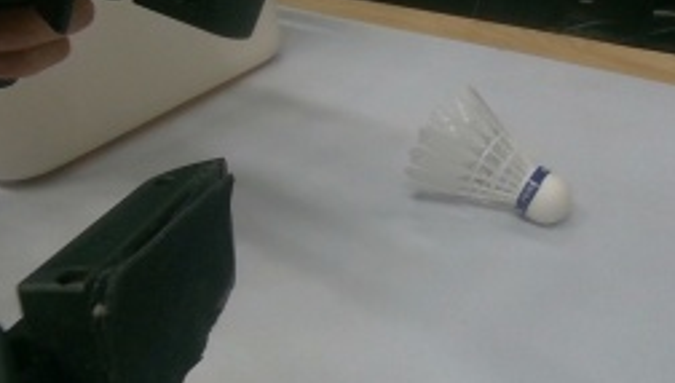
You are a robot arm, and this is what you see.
Prompt: How far away does pixel x=587, y=12 sit from the point where this was shot?
Options: 1.937 metres | 3.150 metres | 1.191 metres
Response: 1.937 metres

Prompt: Could you work out the distance between pixel x=587, y=12 and pixel x=649, y=274?
Options: 1.963 metres | 3.267 metres
Response: 1.963 metres

Prompt: Which one is more in the foreground, pixel x=218, y=135 or pixel x=649, y=274?
Options: pixel x=649, y=274 | pixel x=218, y=135
Response: pixel x=649, y=274

Prompt: Please verify whether the lens is less than 0.2 metres from pixel x=245, y=180.
Options: Yes | No
Response: No

Prompt: Tell me whether pixel x=277, y=121 is closer to the camera than pixel x=421, y=202.
Options: No | Yes
Response: No

Prompt: So is pixel x=239, y=336 further from the camera than 0.18 metres, would you say?
Options: Yes | No
Response: Yes

